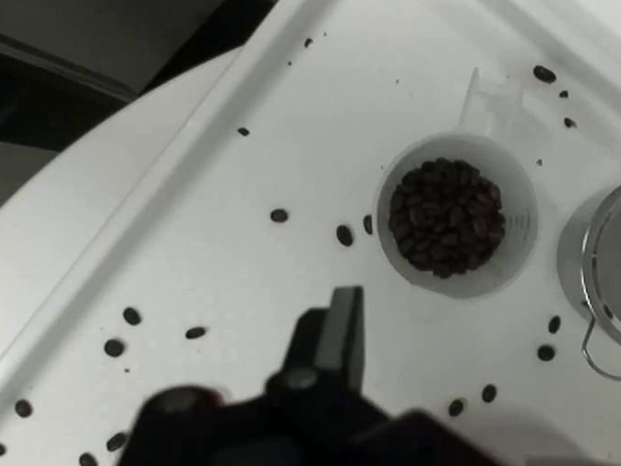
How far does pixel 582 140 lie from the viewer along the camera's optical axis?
401 mm

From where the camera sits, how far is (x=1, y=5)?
1.24 meters

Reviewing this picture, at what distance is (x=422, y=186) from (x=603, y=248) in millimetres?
106

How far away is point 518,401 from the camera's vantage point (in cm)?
41.4

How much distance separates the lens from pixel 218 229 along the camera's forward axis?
42.7 cm

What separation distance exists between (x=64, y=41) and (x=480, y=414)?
1.06 meters

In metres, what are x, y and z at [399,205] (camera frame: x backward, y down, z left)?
(-0.384, -0.016, -0.051)

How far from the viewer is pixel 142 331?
0.43m

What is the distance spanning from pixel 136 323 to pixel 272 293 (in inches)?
3.32

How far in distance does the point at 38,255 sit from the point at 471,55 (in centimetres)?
28.8

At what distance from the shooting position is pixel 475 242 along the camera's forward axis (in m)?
0.38

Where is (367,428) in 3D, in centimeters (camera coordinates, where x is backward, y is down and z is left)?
(-9.7, 2.8, -0.8)

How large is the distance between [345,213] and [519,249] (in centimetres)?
10.9

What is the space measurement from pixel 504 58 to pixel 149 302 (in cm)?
26.4

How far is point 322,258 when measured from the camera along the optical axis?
422mm

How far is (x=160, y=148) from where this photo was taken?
0.43 metres

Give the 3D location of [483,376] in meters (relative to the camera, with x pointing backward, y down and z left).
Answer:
(-0.415, 0.091, -0.108)

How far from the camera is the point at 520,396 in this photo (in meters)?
0.41
